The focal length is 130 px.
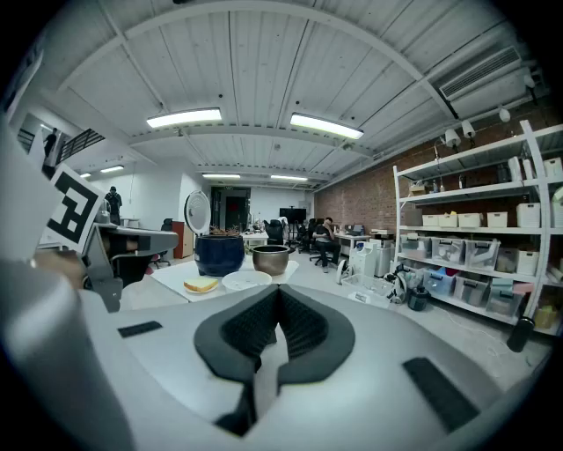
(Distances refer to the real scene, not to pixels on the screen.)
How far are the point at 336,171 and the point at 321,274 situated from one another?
3.492 m

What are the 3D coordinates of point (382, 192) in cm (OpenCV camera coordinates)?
(236.1, -65.5, 262.7)

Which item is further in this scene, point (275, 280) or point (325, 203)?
point (325, 203)

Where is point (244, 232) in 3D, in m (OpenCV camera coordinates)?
(-0.849, 0.265, 2.978)

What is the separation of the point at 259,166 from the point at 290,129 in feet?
6.934

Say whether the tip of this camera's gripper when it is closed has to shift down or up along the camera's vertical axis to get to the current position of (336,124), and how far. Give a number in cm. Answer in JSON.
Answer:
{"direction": "up", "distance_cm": 147.2}

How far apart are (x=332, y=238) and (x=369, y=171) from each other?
6.623 feet

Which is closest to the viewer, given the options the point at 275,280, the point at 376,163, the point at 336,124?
the point at 275,280

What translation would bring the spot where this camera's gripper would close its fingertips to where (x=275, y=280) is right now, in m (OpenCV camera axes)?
(-0.021, 0.261, 0.552)

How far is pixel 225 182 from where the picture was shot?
4.849 m

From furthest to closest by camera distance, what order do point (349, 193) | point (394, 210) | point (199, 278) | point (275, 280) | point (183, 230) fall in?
1. point (349, 193)
2. point (183, 230)
3. point (394, 210)
4. point (275, 280)
5. point (199, 278)

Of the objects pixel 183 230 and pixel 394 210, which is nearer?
pixel 394 210

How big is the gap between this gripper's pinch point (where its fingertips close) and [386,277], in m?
2.156

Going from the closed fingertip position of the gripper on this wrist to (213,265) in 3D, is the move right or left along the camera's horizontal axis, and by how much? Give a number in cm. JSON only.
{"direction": "left", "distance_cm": 33.6}

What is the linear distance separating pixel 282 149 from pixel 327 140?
45.50 inches

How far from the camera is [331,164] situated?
3.774 m

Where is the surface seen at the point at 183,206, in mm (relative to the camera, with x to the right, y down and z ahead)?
(-2798, -400, 3297)

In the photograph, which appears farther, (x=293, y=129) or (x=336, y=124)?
(x=293, y=129)

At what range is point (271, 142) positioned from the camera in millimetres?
2827

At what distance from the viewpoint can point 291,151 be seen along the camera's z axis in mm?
3266

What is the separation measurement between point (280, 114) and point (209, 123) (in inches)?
52.99

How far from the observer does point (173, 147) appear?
2548 mm

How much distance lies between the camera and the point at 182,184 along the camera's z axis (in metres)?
3.170

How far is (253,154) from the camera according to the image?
3.406 m

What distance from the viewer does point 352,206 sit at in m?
3.665

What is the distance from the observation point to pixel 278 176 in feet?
13.773

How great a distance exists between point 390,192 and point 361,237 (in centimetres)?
121.7
